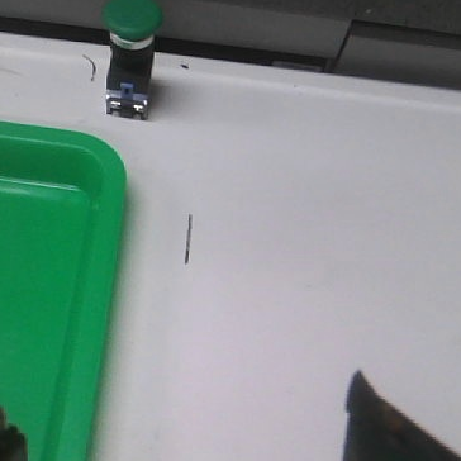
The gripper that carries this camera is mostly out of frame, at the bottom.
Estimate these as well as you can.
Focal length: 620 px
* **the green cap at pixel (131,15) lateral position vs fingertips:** left: 2.9 centimeters
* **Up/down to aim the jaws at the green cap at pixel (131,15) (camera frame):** up
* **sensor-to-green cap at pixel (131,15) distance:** 38.8 centimeters
